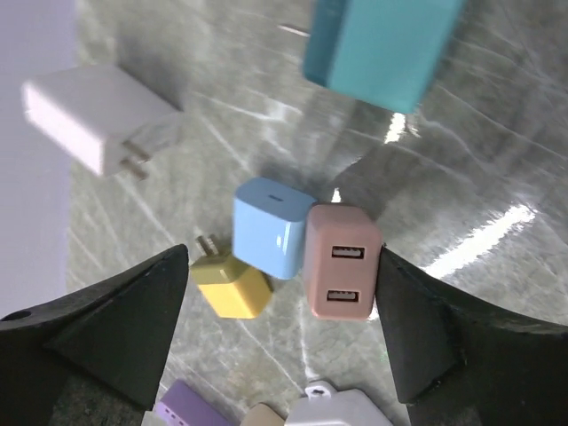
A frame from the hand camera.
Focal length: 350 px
Input: Q: how far are the fingertips from the yellow cube socket at pixel (235, 288)?
Output: about 8.3 centimeters
